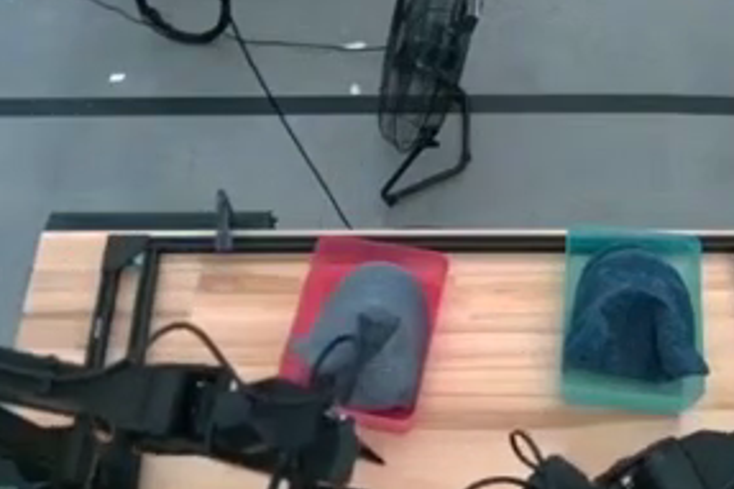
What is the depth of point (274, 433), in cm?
69.2
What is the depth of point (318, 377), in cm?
85.2
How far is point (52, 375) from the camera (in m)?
0.694
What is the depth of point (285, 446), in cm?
78.2
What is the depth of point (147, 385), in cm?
71.4
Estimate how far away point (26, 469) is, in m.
0.883
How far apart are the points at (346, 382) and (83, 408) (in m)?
0.246
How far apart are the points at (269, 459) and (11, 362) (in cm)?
23.7
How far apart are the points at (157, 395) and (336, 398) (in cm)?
17.9
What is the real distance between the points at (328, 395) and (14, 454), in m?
0.337
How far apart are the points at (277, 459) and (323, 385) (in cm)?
9.9
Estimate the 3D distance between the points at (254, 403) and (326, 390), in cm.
14.7
